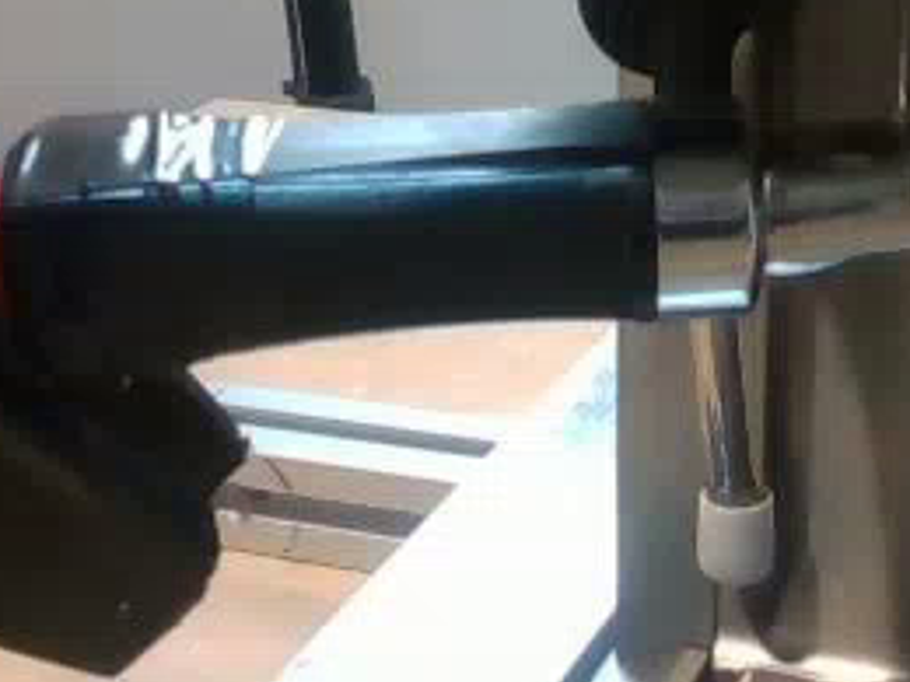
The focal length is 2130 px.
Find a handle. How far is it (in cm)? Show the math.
Pixel: (166, 239)
Endpoints: (2, 247), (652, 229)
Apparent size = √((652 - 2)² + (247 - 229)²) = 650 px
Real size ≈ 7.1 cm
Distance = focal length · real size / apparent size = 2130 · 7.1 / 650 = 23.3 cm
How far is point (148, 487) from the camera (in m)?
0.243
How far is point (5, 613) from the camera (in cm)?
24.4
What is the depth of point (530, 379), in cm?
60.7
